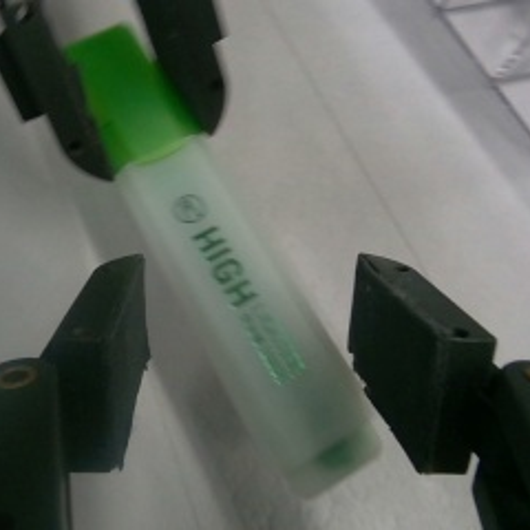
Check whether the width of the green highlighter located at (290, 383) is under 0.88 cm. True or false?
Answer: False
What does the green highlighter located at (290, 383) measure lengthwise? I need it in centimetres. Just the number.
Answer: 12.2
